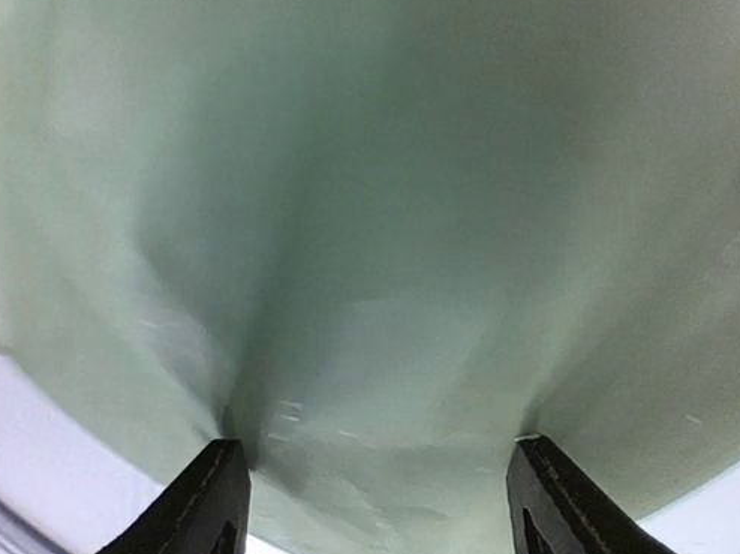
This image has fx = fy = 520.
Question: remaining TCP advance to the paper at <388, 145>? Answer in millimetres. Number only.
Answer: 23

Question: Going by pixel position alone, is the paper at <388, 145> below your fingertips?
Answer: No.

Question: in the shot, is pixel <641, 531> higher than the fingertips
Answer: No.

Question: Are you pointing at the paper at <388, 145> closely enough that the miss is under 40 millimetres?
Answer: No.

